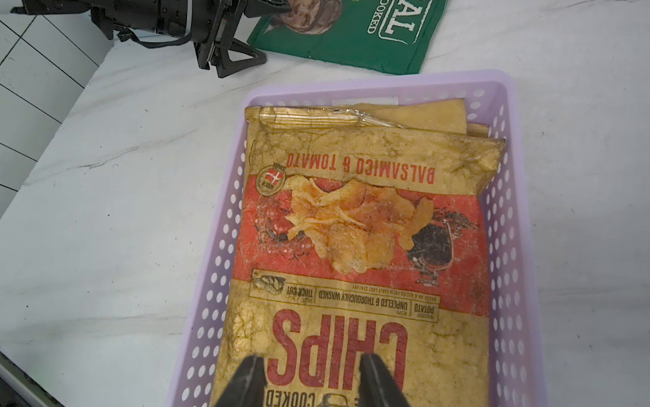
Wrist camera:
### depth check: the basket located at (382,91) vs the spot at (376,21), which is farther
The spot at (376,21).

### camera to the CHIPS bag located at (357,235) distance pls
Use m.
Approx. 0.255 metres.

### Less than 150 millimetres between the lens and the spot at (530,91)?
No.

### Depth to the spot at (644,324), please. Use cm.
Approx. 25.0 centimetres.

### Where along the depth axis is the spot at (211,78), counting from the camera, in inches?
Approx. 18.7 inches.

